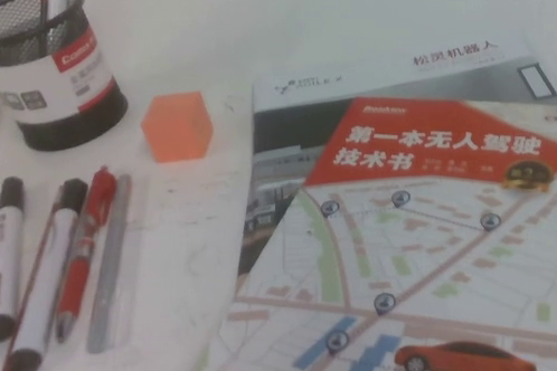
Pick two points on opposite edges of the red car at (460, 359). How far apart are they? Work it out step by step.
Actual size: about 5.4 cm
Opposite edges: (394, 359), (520, 359)
Apparent size = 520 - 394 = 126 px
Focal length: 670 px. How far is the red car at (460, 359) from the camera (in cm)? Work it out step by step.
Depth = focal length * actual size / apparent size = 670 * 5.4 / 126 = 28.7 cm
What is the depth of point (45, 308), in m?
0.375
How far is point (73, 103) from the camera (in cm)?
50.1
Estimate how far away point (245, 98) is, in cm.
53.5
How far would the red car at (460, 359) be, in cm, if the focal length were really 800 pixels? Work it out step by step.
Depth = focal length * actual size / apparent size = 800 * 5.4 / 126 = 34.3 cm
